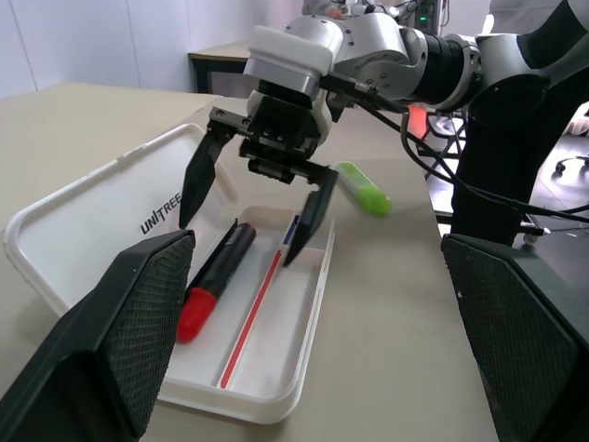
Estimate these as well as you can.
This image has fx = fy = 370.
So how far away from us is pixel (161, 265) in this picture in centimeters? No need to be exact.
Answer: approx. 8cm
distance pixel (340, 394) and pixel (161, 265)
Use centimeters. No need to be exact.
Answer: approx. 14cm
At what distance from the camera does pixel (499, 374) appear in centimeters? No need to be exact.
Answer: approx. 7cm
i need the depth for pixel (341, 392)
Use centimeters. No need to be exact.
Answer: approx. 19cm
depth check: pixel (374, 32) vs pixel (258, 413), which is farther
Answer: pixel (374, 32)
How far is pixel (340, 394) from where the picture was taken in centimeters? No need to be exact.
Answer: approx. 19cm
